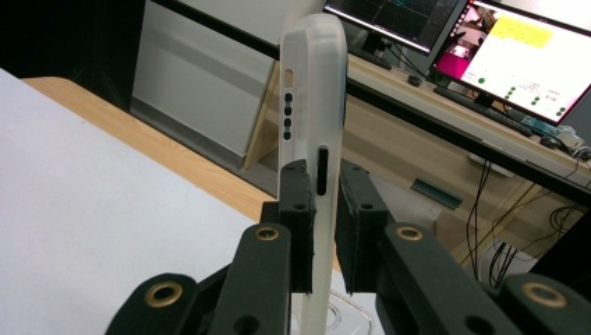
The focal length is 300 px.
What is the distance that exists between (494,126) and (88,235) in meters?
1.34

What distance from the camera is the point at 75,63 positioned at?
1.29 metres

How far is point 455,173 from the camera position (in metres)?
1.27

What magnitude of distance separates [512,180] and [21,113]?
1469mm

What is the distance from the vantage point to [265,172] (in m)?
1.72

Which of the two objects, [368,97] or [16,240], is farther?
[368,97]

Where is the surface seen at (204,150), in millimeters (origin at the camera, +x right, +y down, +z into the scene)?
(-487, -93, 1627)

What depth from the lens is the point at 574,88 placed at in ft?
4.07

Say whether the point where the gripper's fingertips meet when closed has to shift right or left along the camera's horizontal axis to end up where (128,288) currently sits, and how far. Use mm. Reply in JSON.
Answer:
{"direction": "left", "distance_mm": 157}

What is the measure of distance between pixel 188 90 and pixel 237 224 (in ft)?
4.56

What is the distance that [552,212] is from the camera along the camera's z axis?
3.858 ft

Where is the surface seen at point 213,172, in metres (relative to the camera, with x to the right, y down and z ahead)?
(-0.133, 0.008, 0.499)

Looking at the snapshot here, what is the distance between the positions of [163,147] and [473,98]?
1.53m

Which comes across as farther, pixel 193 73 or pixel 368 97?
pixel 193 73

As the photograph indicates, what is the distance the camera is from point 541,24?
126.2 cm

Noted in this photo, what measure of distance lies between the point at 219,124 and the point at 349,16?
2.936ft

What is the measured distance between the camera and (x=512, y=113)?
143.6cm

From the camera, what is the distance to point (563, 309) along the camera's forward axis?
0.168 feet

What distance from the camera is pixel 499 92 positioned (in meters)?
1.39

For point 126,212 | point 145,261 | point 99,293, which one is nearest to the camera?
point 99,293

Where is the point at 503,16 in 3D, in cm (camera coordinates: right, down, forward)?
(92.4, -66.8, 132.6)

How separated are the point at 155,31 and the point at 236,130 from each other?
65.0cm

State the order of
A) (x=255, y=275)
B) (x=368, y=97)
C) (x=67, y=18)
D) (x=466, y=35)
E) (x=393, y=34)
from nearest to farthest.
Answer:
1. (x=255, y=275)
2. (x=368, y=97)
3. (x=67, y=18)
4. (x=466, y=35)
5. (x=393, y=34)

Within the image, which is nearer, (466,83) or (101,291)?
(101,291)

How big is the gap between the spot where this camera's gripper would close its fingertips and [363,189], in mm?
28

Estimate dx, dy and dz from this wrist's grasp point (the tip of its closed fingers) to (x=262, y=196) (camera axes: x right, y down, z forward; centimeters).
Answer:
(-6.0, 4.0, 37.7)

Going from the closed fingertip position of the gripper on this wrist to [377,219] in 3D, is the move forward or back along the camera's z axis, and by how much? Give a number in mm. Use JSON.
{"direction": "back", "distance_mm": 36}
